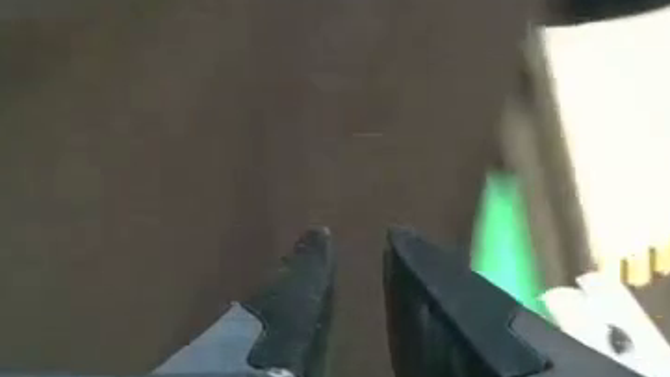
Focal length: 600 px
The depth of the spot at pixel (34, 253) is 0.140 meters.
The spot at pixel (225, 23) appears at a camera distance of 0.143 meters.
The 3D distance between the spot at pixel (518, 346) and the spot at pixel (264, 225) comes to 0.098 meters.
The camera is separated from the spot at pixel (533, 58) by 0.168 meters.
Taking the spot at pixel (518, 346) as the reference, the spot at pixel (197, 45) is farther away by 0.077 meters.
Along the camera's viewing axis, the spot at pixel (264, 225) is 0.156 meters out.
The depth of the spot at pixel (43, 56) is 0.132 meters.
